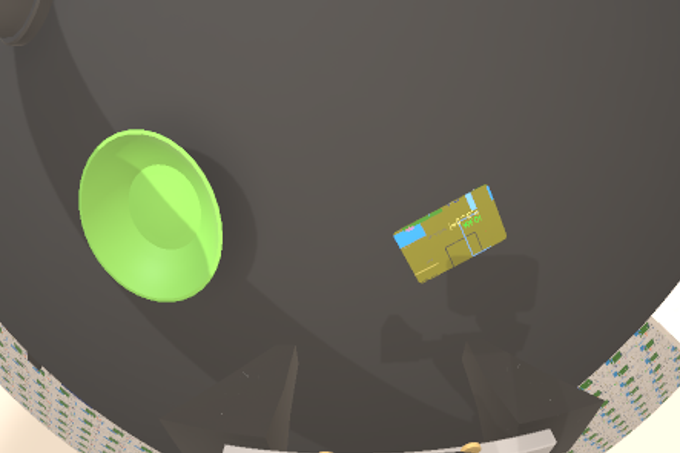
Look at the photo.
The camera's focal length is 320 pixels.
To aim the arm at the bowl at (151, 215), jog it 18.3 centimetres left and 1.4 centimetres up.
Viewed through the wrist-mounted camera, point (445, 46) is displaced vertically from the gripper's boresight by 13.7 centimetres up.
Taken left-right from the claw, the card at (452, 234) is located 6.8 centimetres right.
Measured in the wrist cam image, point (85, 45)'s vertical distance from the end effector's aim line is 17.5 centimetres up.
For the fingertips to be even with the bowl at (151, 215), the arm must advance 13.4 centimetres.
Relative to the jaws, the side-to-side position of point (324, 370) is 4.3 centimetres left.
